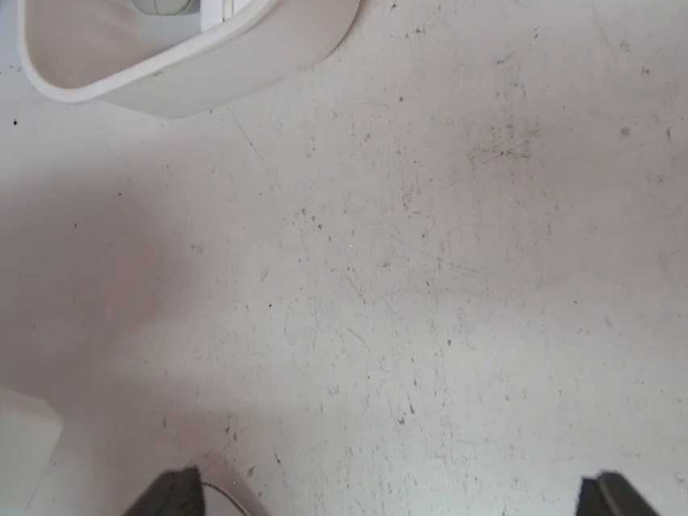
### For my depth test, please say which of the spot at column 96, row 130 and the spot at column 515, row 40 is the farther object.
A: the spot at column 515, row 40 B: the spot at column 96, row 130
B

### Need depth of the spot at column 541, row 514 from the camera.
A: 9.8 cm B: 19.8 cm
B

### Quick one: depth of the spot at column 432, row 67?
A: 23.4 cm B: 43.6 cm
A

### Quick check: how far is the spot at column 515, row 40 from the spot at column 541, row 514?
A: 9.8 cm B: 17.3 cm C: 3.1 cm D: 5.5 cm
B

